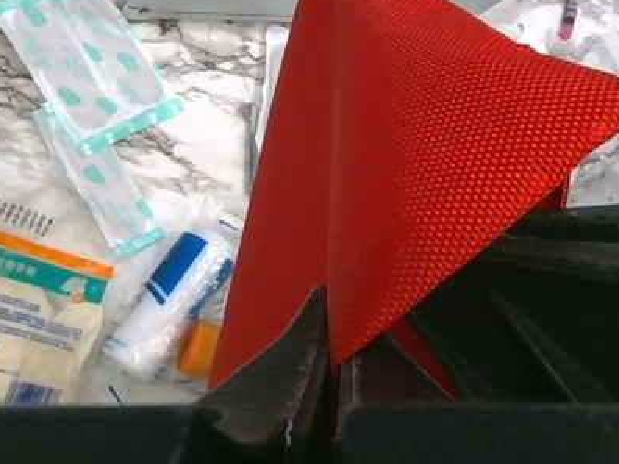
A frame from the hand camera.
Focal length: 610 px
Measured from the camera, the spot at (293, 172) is 17.2 centimeters away.
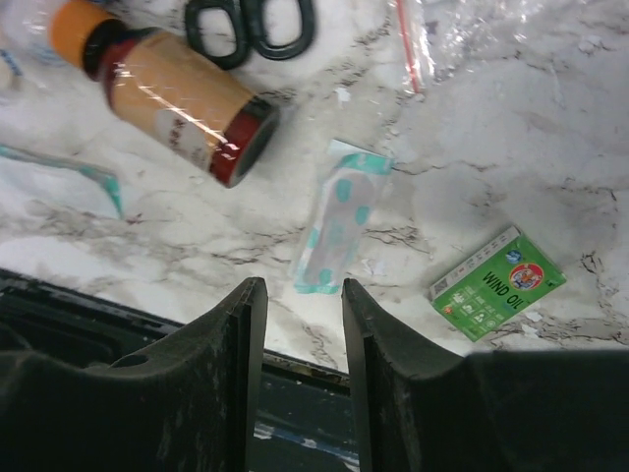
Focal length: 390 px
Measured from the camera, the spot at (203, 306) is 26.7 centimeters away.
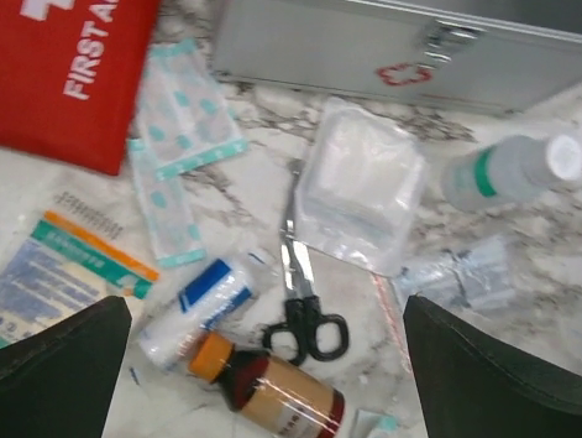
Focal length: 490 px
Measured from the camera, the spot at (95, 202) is 31.2 centimeters away.
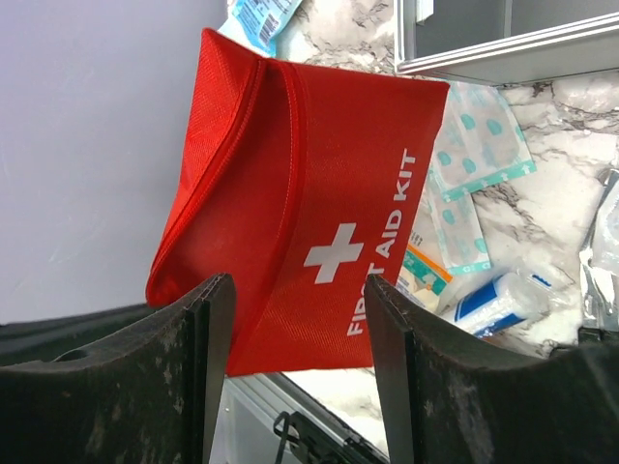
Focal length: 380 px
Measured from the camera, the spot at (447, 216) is 28.9 centimeters away.
